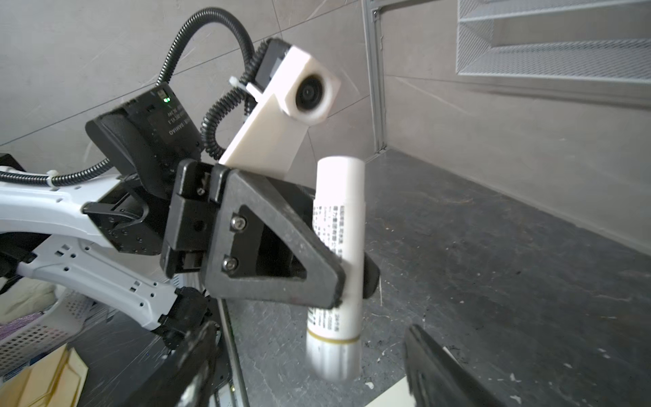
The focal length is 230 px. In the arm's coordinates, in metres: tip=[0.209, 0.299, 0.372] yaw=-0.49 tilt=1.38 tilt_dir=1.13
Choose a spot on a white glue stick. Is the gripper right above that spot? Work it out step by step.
White glue stick: pixel (333, 346)
Where the gripper would land: (311, 338)
Error right in the picture ≈ 0.009 m
Error up in the picture ≈ -0.003 m
Picture right, in the arm's axes = (cos(yaw), sin(yaw)) = (cos(-0.49), sin(-0.49)) = (0.882, -0.471)
Picture up, in the arm's axes = (-sin(yaw), cos(yaw)) = (0.471, 0.882)
Move = error right × picture right + error up × picture up = 0.009 × (0.882, -0.471) + (-0.003) × (0.471, 0.882) = (0.007, -0.007) m
New position = tip + move = (0.209, 0.299) + (0.007, -0.007) = (0.216, 0.292) m
Distance to move = √(0.007² + (-0.007)²) = 0.010 m
Lined up (within 0.02 m)? 0.010 < 0.02, so yes
